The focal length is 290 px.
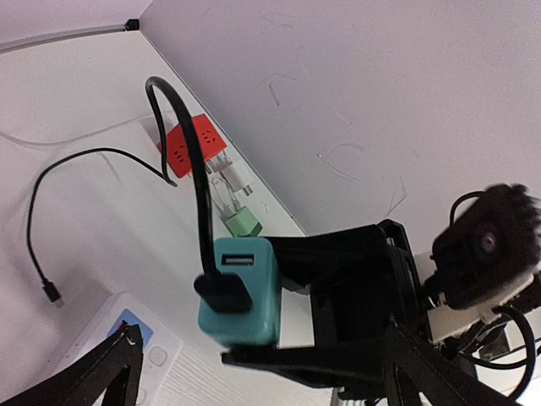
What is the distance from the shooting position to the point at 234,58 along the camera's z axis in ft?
1.565

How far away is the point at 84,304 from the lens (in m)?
0.211

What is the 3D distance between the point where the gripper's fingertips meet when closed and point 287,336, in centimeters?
35.0

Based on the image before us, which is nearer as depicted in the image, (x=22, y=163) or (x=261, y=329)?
(x=261, y=329)

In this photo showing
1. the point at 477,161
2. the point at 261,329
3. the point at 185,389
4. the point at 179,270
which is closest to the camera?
the point at 261,329

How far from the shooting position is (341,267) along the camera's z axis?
0.140m

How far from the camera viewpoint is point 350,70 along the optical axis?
0.444m

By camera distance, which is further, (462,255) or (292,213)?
(292,213)

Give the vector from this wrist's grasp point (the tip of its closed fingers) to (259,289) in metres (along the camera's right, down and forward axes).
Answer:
(-0.001, -0.021, 0.003)

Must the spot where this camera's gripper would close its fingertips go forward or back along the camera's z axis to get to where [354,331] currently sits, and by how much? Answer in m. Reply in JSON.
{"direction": "forward", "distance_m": 0.047}

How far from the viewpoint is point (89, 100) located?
1.002ft

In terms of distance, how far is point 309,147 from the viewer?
1.748ft

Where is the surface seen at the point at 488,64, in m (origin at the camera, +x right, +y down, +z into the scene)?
(0.397, -0.234, 0.359)

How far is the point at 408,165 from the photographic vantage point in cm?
50.3

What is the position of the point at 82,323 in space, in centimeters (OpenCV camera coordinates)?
(-15.6, 10.9, 20.0)

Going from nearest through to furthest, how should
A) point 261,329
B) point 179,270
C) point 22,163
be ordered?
point 261,329, point 22,163, point 179,270

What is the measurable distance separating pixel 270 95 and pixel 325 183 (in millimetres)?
203

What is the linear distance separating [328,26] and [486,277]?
45.6 cm

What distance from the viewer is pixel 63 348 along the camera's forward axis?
0.176 meters

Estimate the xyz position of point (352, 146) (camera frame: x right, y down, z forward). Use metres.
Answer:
(0.167, -0.095, 0.513)

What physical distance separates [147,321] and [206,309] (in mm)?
168

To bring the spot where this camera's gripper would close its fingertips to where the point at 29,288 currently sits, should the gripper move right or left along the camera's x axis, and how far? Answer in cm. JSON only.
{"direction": "left", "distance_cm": 19.2}

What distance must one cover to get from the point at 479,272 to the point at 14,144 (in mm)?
360

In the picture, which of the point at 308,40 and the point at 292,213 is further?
the point at 292,213

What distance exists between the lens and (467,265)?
0.094 m

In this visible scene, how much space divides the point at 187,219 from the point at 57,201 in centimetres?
16.7

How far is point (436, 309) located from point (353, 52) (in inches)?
16.74
